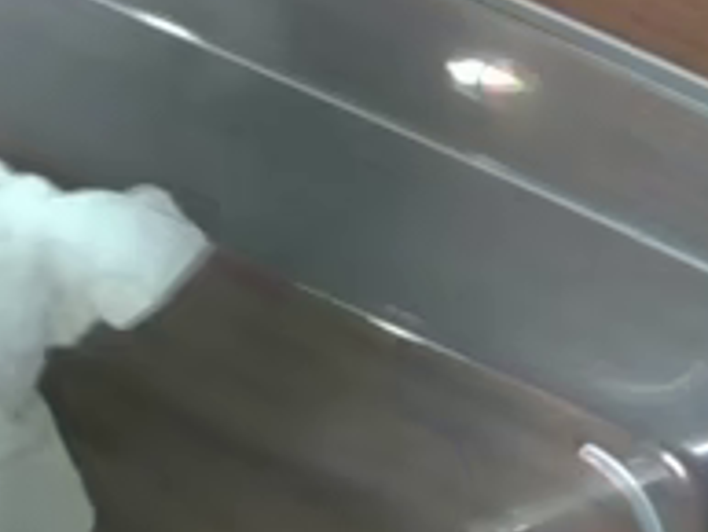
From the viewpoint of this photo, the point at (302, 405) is 23.5 centimeters away.
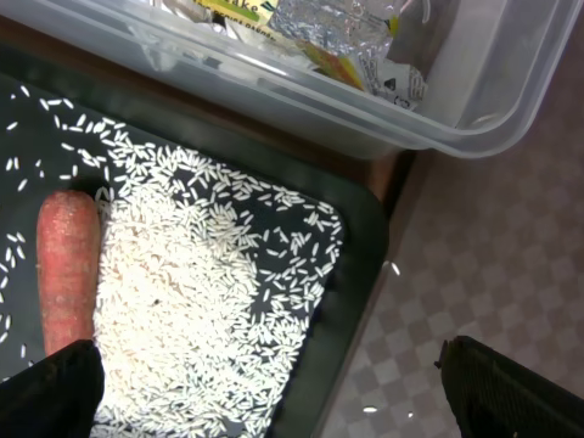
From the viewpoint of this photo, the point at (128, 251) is 19.4 centimeters away.
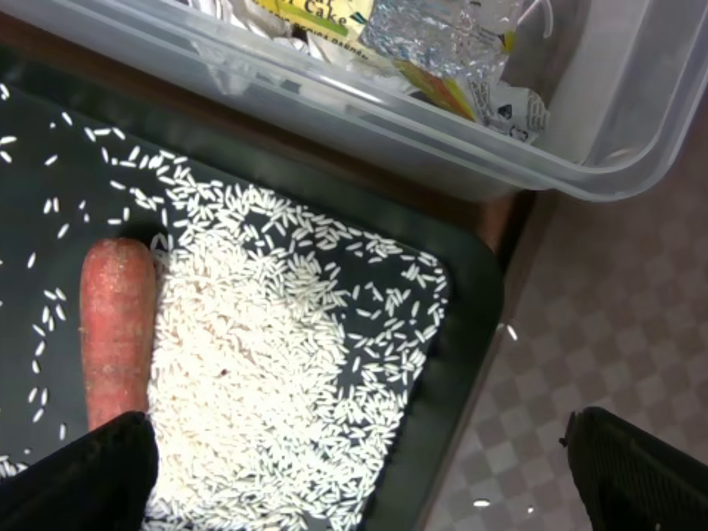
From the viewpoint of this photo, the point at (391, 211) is 20.8 centimeters away.
